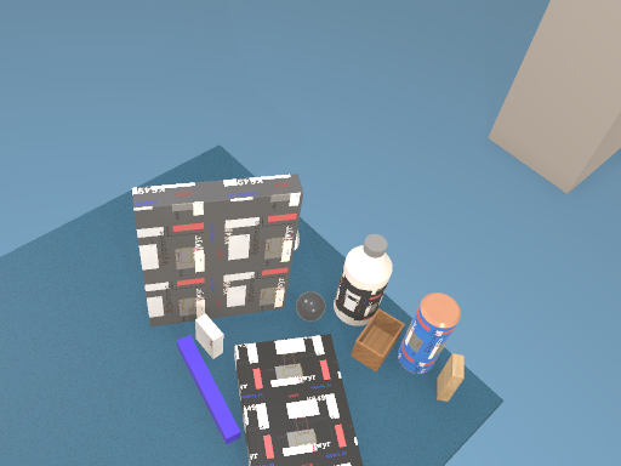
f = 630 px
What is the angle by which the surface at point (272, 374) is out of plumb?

90 deg

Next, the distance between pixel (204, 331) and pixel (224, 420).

5 in

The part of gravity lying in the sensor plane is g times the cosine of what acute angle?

50 deg

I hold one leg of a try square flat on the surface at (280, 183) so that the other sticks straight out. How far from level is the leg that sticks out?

90 deg

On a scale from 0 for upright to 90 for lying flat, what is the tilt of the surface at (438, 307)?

90 deg

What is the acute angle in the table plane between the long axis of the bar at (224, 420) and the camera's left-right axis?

59 deg

